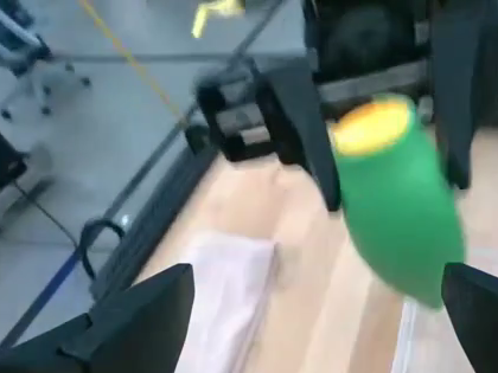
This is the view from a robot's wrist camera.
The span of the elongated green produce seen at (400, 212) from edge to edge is 0.038 meters.
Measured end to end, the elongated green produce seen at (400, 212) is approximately 0.086 meters.
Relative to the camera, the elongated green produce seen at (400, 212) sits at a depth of 0.132 meters.
